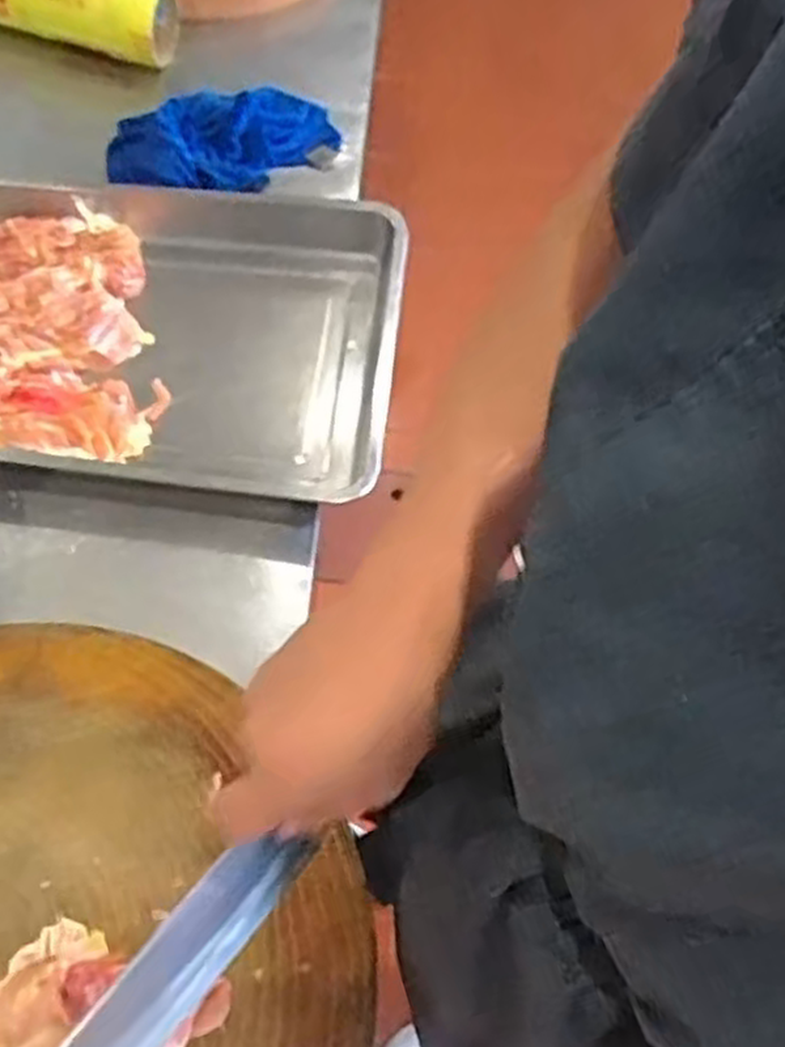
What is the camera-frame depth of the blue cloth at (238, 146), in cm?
99.3
